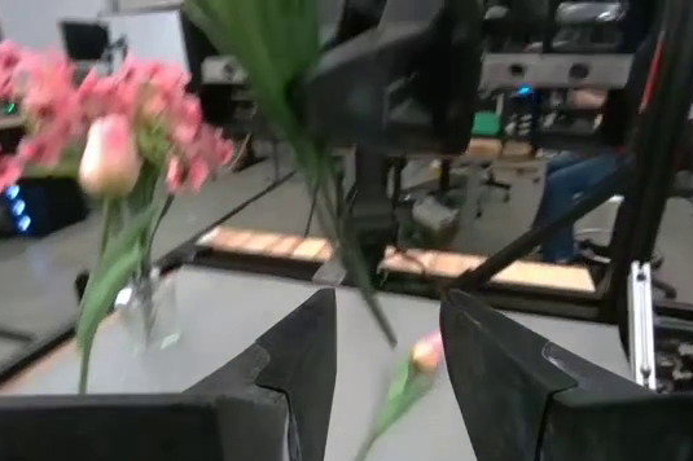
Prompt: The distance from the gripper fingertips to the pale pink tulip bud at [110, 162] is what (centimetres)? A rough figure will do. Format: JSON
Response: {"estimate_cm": 22}

